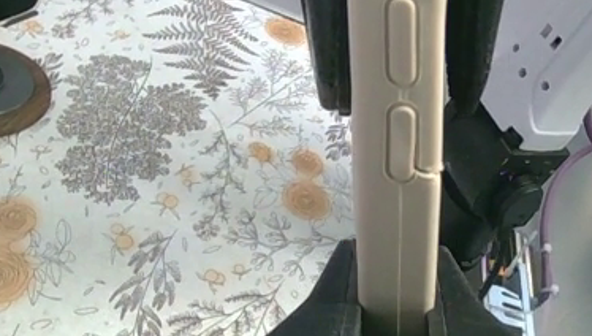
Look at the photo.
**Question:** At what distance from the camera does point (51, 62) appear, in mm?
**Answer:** Depth: 556 millimetres.

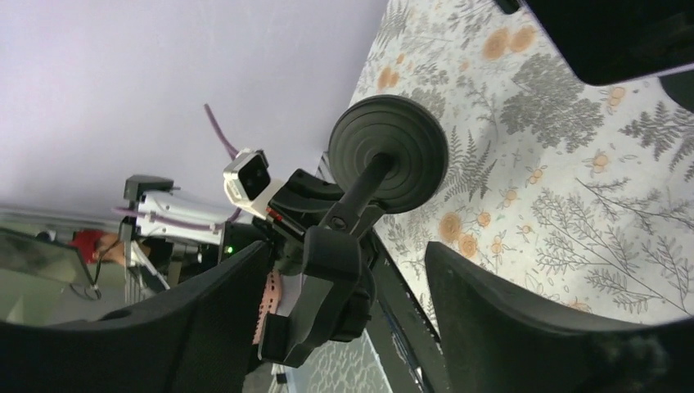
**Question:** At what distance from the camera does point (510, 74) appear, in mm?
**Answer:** Depth: 414 millimetres.

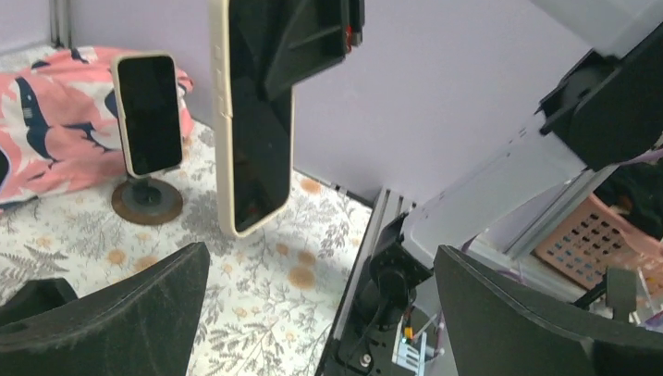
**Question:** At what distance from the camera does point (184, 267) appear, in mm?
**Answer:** Depth: 123 millimetres.

